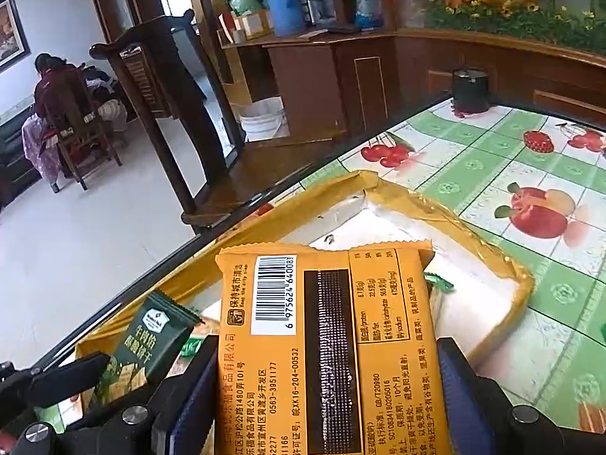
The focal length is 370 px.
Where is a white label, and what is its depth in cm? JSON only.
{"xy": [273, 288], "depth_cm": 11.4}
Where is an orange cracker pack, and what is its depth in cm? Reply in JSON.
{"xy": [333, 409], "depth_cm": 9.2}
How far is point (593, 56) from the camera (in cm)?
75.3
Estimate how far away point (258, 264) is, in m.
0.12
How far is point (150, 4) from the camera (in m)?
2.65
